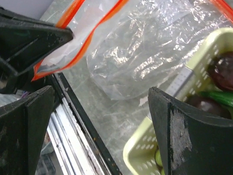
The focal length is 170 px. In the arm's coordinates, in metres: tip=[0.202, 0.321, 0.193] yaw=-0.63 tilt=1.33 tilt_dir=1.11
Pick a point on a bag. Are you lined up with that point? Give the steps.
Bag: pixel (147, 39)
Where the gripper would land if lowered straight down: (165, 113)
Gap right in the image: about -0.015 m
Gap up in the image: about 0.146 m
Image right, in the arm's axes = (cos(yaw), sin(yaw)) = (cos(-0.63), sin(-0.63)) = (0.808, -0.589)
Image up, in the arm's axes = (-sin(yaw), cos(yaw)) = (0.589, 0.808)
Move = gap right * image right + gap up * image up = -0.015 * (0.808, -0.589) + 0.146 * (0.589, 0.808) = (0.074, 0.127) m
Goal = tip + move = (0.202, 0.321) + (0.074, 0.127) = (0.276, 0.448) m
Length of the move = sqrt(0.074^2 + 0.127^2) = 0.147 m
Lined up (within 0.02 m)? 0.147 >= 0.02, so no
